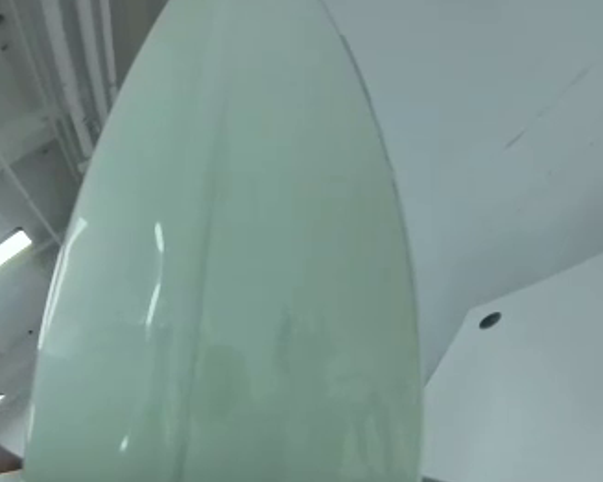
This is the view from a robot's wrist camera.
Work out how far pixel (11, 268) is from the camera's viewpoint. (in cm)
197.0 centimeters.
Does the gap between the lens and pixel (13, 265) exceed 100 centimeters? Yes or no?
Yes.
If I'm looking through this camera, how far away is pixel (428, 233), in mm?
1098 millimeters.
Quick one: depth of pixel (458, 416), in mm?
486 millimeters.
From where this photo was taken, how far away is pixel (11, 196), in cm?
169.9 centimeters.
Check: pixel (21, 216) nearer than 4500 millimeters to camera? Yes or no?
Yes.
